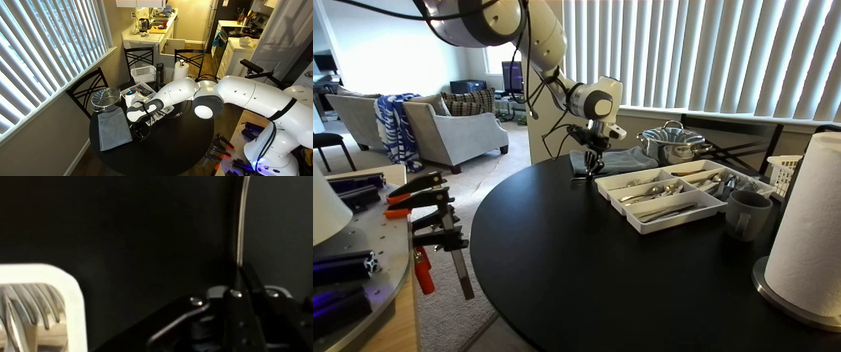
Input: Distance, the glossy metal utensil at column 243, row 212 to the surface at column 166, row 334? [mm] Format: JSON
Output: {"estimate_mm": 94}
Input: Work out how far the surface at column 208, row 208 is from the camera's viewpoint. [mm] Format: JSON
Output: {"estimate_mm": 165}
Input: Find which of the surface at column 182, row 236 and the surface at column 166, row 334 lies farther from the camera. Format: JSON
Output: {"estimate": "surface at column 182, row 236"}
Input: From this vantage point, how far off is the glossy metal utensil at column 243, row 212? [mm] Format: JSON
Output: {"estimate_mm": 161}
Input: Between the surface at column 208, row 208 and the surface at column 53, row 302, what's the distance? [mm] Format: JSON
Output: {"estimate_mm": 101}
Input: Next: depth of the surface at column 88, row 336 minus depth of the surface at column 249, row 322. [mm] Format: JSON
Output: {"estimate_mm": 87}
Input: Depth reading at the surface at column 53, row 302? [mm] Format: JSON
Output: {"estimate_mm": 164}
Input: how far the surface at column 15, row 273 from the surface at column 182, row 236
[mm] Format: JSON
Output: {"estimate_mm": 89}
